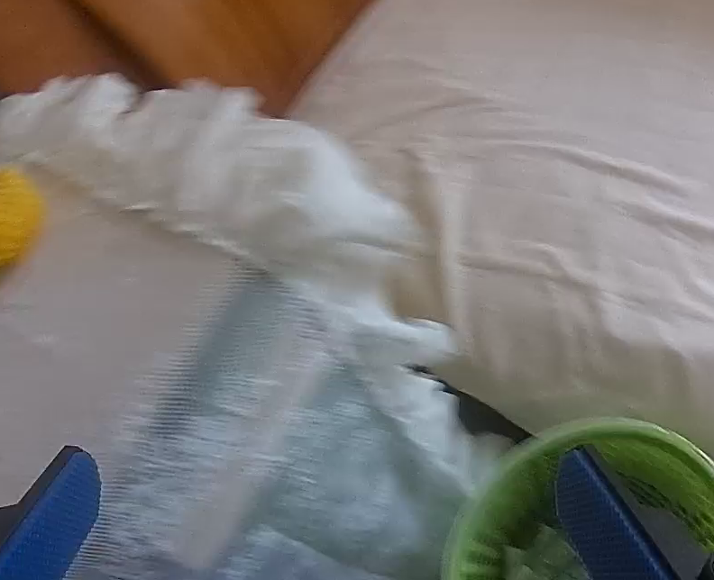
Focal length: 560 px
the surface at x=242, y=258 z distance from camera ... 292 millimeters.
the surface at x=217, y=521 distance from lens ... 281 millimeters.
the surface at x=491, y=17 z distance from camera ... 794 millimeters.
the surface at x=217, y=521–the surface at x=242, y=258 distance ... 145 millimeters.
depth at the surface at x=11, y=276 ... 369 millimeters.
